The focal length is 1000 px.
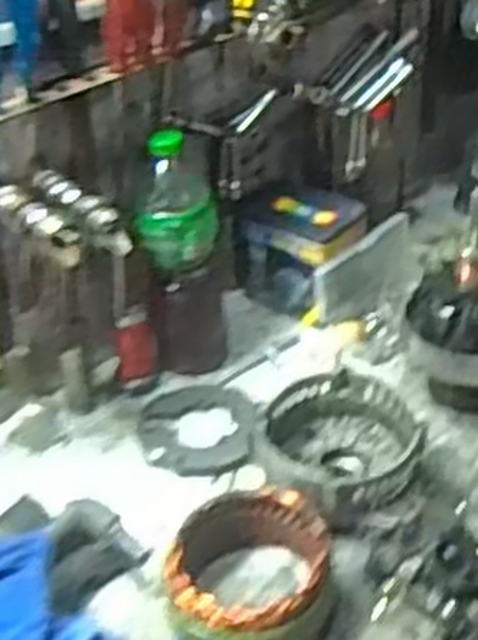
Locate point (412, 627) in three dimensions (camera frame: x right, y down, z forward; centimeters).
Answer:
(14.3, 24.5, 85.4)

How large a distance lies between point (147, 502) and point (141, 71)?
409mm

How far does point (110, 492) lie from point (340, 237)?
370 millimetres

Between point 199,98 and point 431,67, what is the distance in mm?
428

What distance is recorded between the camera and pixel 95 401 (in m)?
1.107

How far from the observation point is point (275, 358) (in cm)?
113.7

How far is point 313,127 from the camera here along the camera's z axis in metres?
1.245

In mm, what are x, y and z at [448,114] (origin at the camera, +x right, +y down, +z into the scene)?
(301, -294, 1402)

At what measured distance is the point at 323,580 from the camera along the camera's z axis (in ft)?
2.780

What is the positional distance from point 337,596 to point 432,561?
82mm

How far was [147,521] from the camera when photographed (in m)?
0.973

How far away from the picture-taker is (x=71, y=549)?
89.5 centimetres

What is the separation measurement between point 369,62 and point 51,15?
1.570 feet

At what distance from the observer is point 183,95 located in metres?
1.060

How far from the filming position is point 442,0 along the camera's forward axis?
1271mm

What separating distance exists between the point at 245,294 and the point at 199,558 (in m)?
0.403

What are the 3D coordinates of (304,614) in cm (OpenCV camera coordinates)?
(5.3, 22.5, 82.7)

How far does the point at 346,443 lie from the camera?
1005mm
